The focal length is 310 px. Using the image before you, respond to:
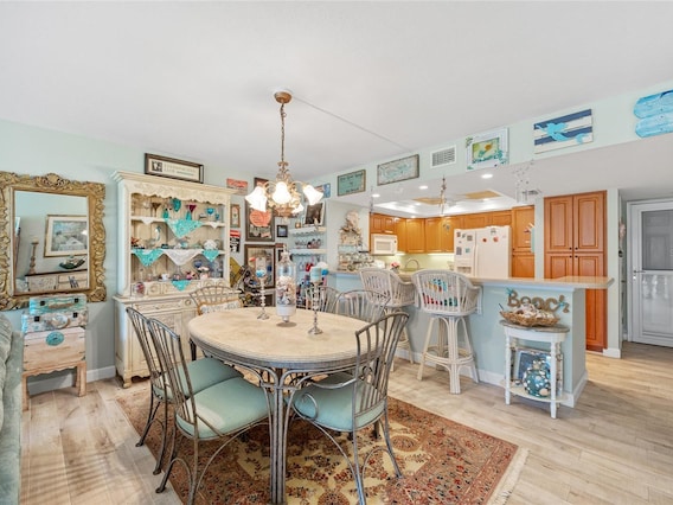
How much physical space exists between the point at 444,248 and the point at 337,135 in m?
4.14

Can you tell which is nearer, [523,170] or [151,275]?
[523,170]

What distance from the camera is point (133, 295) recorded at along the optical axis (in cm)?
312

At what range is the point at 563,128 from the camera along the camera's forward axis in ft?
8.24

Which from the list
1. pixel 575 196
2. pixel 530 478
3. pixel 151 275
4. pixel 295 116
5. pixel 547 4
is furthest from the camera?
pixel 575 196

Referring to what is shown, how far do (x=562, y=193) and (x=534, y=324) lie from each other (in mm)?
2644

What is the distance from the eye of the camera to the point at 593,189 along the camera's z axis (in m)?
3.94

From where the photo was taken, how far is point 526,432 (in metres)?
2.24

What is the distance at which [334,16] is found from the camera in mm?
1543

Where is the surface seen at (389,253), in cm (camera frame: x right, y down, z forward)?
(97, 1, 578)

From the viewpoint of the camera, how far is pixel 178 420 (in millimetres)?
1622

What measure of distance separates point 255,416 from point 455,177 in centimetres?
279

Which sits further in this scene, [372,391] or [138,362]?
[138,362]

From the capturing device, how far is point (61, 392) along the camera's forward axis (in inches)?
111

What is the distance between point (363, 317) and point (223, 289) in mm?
1705

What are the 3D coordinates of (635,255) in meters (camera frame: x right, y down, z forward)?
(4.44, 0.04, 4.67)

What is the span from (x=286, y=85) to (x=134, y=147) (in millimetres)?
2201

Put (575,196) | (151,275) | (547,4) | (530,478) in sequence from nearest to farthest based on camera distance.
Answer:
(547,4) < (530,478) < (151,275) < (575,196)

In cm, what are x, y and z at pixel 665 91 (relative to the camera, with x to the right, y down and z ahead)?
(221, -108, 212)

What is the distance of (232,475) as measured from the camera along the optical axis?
5.85 feet

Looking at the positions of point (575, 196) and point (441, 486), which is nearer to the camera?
point (441, 486)

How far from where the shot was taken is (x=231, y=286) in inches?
162

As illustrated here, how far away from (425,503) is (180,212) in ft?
11.8
